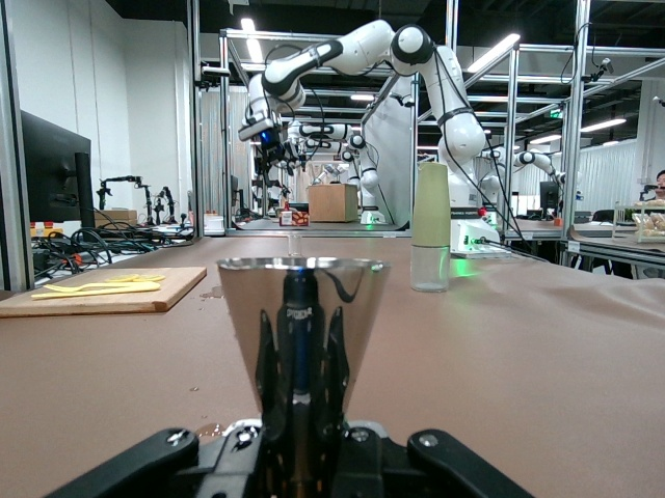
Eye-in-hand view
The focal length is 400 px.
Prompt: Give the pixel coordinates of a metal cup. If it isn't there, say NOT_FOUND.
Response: (302,312)

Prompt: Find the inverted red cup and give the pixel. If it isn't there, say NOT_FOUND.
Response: NOT_FOUND

